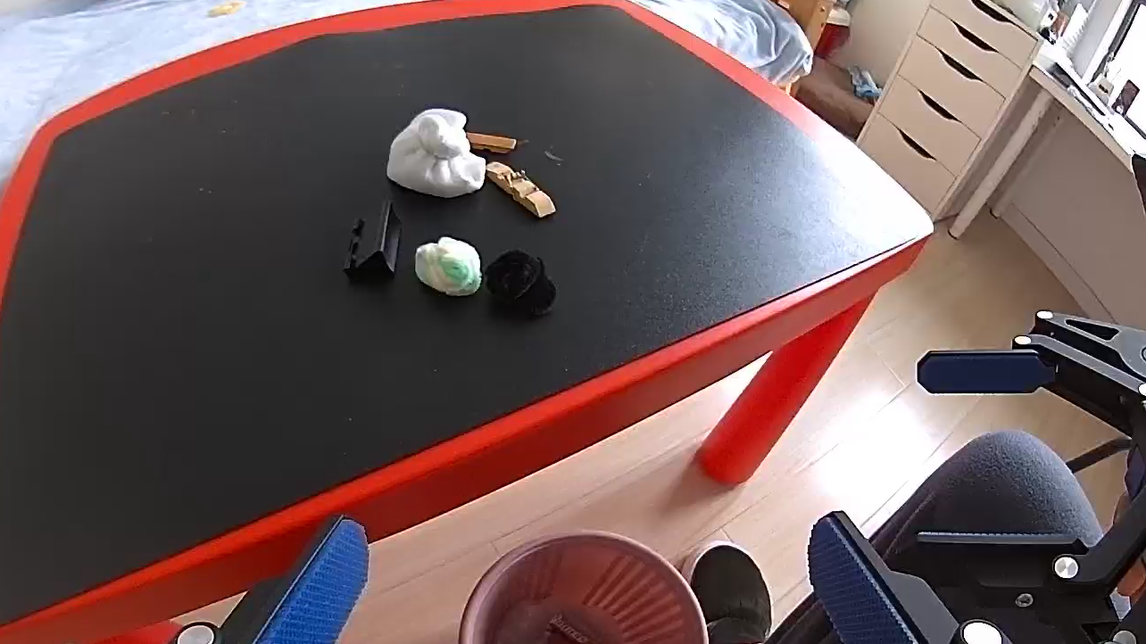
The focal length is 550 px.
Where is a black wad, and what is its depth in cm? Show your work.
Location: (522, 282)
Edge pixels: (499, 256), (543, 313)
Size in the image = sqrt((543 - 499)**2 + (313 - 256)**2) = 72 px
Physical size ~ 3.4 cm
Depth = focal length * physical size / size in the image = 550 * 3.4 / 72 = 26.0 cm
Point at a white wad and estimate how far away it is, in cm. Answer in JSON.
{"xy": [435, 166], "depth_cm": 27.7}
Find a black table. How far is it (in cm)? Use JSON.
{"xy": [226, 340], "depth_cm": 21.7}
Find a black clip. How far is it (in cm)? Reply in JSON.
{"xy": [373, 242], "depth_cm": 25.1}
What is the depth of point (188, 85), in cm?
34.5
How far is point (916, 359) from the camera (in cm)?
100.3
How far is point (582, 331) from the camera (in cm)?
25.6
